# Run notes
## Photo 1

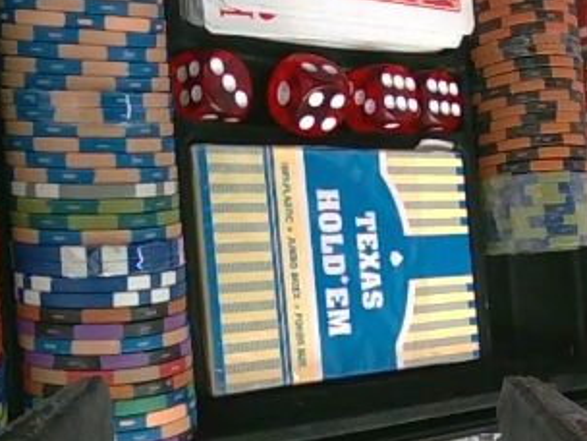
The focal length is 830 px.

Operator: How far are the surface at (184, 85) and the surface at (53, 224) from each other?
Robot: approximately 6.0 cm
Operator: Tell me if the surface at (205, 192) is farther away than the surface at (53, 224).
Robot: yes
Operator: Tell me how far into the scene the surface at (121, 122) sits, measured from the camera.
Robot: approximately 18.7 cm
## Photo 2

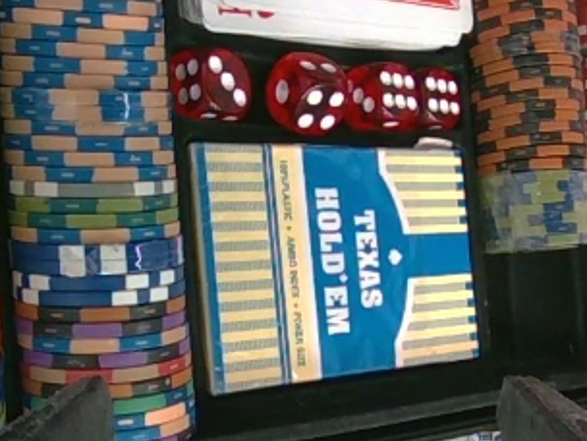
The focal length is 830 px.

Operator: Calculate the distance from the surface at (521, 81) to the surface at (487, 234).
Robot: approximately 4.8 cm
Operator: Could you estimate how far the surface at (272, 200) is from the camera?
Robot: approximately 22.5 cm
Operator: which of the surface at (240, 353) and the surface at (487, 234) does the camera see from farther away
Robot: the surface at (487, 234)
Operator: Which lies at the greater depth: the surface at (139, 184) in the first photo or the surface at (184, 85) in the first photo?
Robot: the surface at (184, 85) in the first photo
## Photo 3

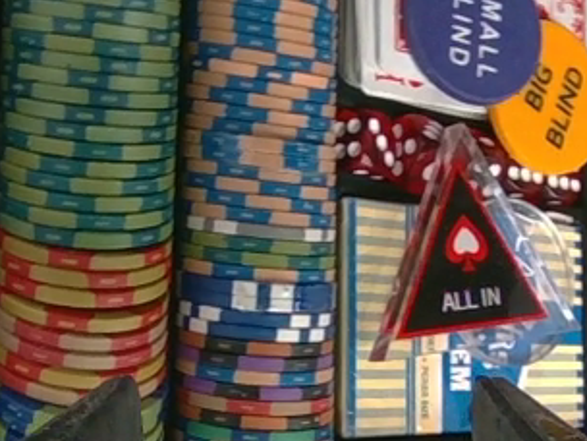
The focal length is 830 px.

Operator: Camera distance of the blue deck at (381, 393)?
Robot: approximately 22.4 cm
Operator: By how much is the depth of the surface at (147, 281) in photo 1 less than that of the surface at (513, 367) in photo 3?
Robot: 6.1 cm
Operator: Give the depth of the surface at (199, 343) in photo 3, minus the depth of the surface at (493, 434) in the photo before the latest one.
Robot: -5.4 cm
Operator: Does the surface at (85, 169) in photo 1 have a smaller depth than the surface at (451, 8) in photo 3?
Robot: yes
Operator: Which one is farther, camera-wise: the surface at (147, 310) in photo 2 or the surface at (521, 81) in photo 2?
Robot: the surface at (521, 81) in photo 2
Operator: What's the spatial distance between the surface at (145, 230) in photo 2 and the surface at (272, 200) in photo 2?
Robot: approximately 4.8 cm
